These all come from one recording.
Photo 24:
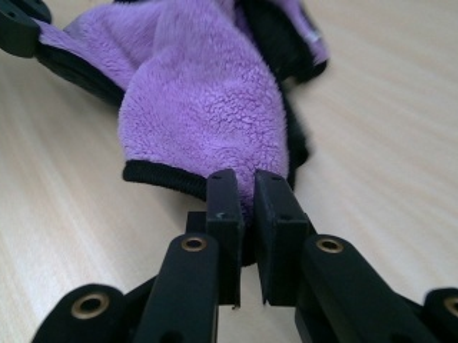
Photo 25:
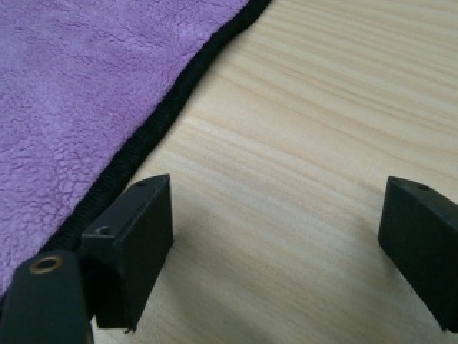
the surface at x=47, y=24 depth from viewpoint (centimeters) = 16.8
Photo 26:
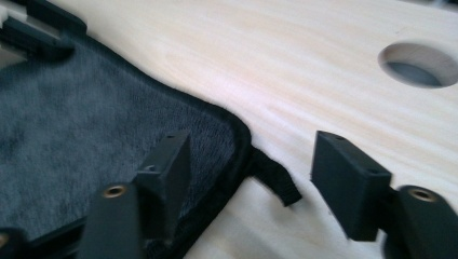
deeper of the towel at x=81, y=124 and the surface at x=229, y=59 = surface at x=229, y=59
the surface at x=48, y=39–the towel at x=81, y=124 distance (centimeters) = 8.6
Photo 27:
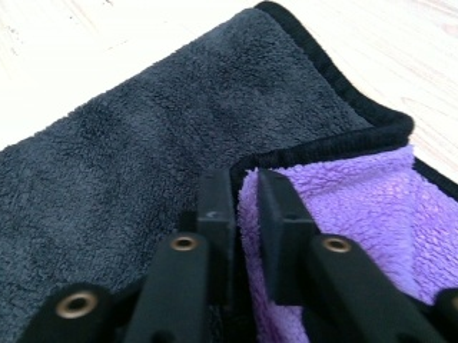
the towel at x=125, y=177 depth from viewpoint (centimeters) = 11.3
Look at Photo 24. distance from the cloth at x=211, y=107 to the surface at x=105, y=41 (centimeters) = 9.8
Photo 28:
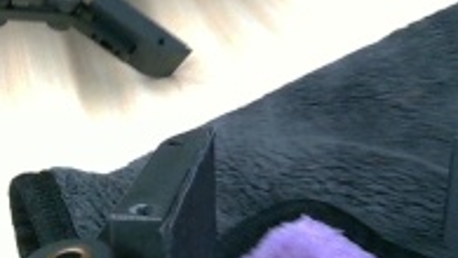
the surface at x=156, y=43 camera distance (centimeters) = 19.6
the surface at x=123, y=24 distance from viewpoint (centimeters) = 19.4
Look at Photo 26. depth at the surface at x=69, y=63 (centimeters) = 17.4
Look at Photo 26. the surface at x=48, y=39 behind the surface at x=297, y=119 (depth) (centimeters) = 3.1
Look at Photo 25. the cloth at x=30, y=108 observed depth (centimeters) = 13.9
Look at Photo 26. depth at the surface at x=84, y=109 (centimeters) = 14.9
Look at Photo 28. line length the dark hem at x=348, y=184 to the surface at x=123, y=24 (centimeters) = 10.4
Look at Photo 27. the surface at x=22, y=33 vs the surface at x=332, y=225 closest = surface at x=332, y=225
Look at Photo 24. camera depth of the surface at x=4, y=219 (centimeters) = 16.6
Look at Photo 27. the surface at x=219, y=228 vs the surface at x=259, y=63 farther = surface at x=259, y=63
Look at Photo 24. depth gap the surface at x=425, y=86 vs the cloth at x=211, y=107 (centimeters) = 9.3
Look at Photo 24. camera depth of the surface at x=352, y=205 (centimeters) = 16.9
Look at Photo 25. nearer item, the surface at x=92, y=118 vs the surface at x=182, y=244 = surface at x=182, y=244
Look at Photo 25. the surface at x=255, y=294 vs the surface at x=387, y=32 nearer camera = surface at x=255, y=294
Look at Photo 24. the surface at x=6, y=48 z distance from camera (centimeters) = 15.4
